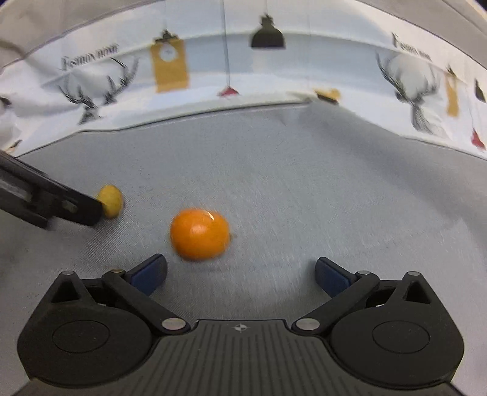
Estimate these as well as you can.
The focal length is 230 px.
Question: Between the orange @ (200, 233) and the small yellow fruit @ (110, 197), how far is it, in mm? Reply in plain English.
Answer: The small yellow fruit @ (110, 197) and the orange @ (200, 233) are 87 millimetres apart.

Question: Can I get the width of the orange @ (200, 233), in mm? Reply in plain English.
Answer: A grasp on the orange @ (200, 233) requires a jaw opening of about 37 millimetres.

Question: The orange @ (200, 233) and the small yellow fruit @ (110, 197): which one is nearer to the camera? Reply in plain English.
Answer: Of the two, the orange @ (200, 233) and the small yellow fruit @ (110, 197), the one nearest the camera is the orange.

